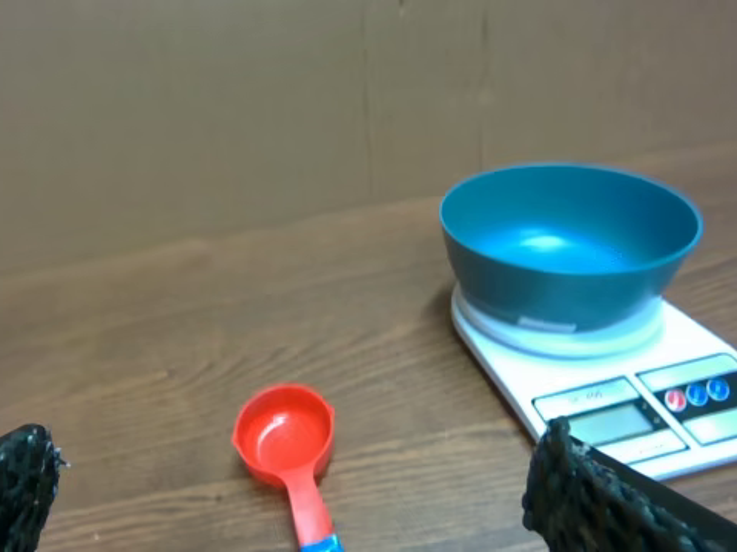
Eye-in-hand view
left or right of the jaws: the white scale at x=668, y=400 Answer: Right.
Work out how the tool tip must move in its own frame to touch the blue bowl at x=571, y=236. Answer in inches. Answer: 9.1 in right, then 3.2 in down, then 12.7 in forward.
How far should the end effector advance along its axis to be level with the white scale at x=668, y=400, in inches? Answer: About 6.7 in.
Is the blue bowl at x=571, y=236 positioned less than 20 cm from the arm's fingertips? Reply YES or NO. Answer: NO.
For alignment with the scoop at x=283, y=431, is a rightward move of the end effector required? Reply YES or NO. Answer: NO.
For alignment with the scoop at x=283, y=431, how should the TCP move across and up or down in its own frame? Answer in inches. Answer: 0.4 in left, then 6.8 in down.
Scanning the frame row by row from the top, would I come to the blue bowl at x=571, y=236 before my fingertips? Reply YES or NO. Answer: YES.
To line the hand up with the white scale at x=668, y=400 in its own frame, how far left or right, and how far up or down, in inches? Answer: 9.0 in right, then 5.2 in down.
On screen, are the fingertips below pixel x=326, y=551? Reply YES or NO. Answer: NO.
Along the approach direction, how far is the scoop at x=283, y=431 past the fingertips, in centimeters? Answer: About 18.8 cm.
